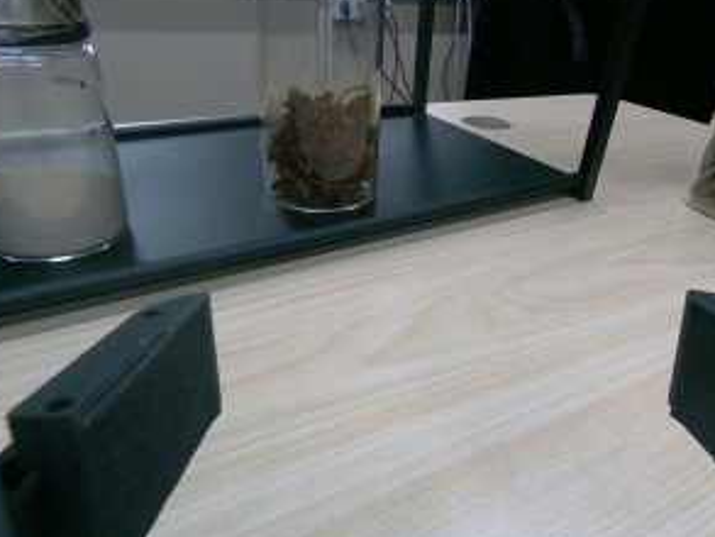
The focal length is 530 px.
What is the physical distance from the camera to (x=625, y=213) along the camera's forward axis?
32.8cm

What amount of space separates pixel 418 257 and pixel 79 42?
17.0 centimetres

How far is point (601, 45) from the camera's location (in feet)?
4.304

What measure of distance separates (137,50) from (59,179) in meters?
1.400

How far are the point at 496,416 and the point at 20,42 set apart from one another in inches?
8.28

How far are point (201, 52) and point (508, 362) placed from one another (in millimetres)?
1524

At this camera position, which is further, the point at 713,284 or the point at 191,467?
the point at 713,284

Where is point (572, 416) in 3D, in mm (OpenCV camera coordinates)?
(74, 51, 176)

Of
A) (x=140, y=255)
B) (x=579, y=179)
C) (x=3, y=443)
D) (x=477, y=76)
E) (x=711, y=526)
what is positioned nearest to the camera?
(x=711, y=526)

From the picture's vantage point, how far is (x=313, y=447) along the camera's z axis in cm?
16.3

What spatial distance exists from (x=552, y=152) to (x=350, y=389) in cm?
33.4

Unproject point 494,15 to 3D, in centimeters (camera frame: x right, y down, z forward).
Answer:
(36.3, -66.8, 137.9)

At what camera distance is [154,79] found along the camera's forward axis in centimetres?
148.9

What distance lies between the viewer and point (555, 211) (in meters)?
0.329

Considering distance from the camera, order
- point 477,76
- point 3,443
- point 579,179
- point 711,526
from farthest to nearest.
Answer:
point 477,76 > point 579,179 > point 3,443 > point 711,526

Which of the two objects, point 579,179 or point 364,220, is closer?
point 364,220

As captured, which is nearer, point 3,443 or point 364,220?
point 3,443

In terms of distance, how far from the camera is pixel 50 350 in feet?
0.656

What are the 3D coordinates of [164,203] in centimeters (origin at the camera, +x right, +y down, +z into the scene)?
(-10.3, -3.5, 29.5)

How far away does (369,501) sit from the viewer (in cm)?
14.7

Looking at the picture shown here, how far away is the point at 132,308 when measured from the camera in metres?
0.224

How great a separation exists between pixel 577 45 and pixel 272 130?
132.8cm

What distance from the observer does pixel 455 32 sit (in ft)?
5.559
